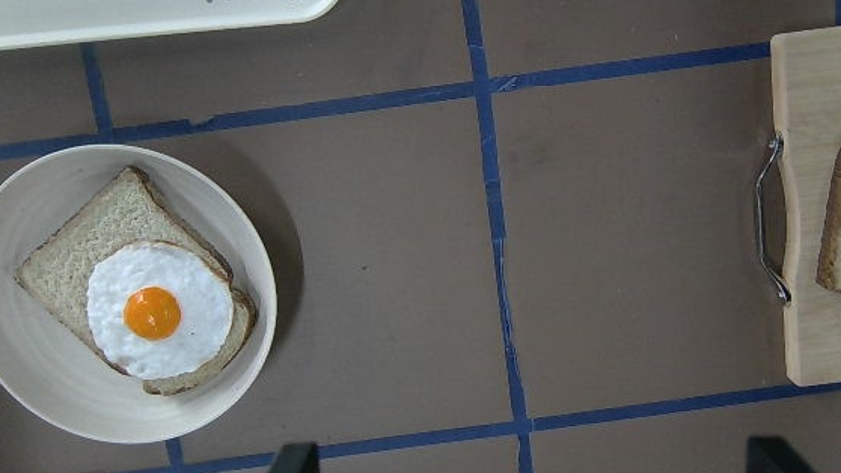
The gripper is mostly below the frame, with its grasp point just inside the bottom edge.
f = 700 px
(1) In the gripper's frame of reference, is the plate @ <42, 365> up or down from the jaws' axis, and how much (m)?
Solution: down: 0.086 meters
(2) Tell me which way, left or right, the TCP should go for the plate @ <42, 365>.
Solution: left
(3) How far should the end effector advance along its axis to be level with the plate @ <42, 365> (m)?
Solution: 0.303 meters
